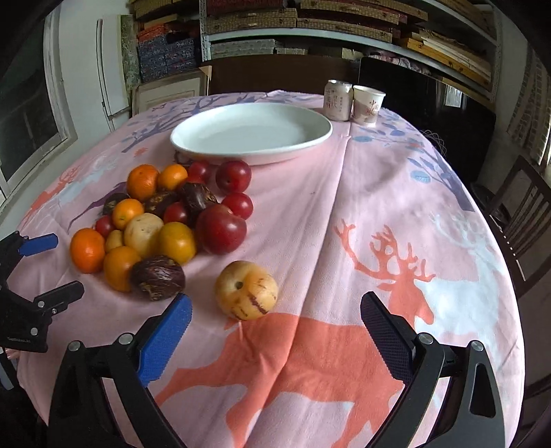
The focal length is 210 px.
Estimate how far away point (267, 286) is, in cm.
12.2
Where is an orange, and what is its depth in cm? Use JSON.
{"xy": [140, 182], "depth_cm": 20.0}
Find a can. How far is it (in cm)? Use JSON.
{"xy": [337, 94], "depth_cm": 35.7}
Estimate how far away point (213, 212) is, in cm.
15.6
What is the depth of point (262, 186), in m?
0.236
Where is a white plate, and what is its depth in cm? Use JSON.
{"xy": [253, 132], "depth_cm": 33.0}
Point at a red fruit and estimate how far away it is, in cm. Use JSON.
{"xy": [220, 232], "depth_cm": 15.1}
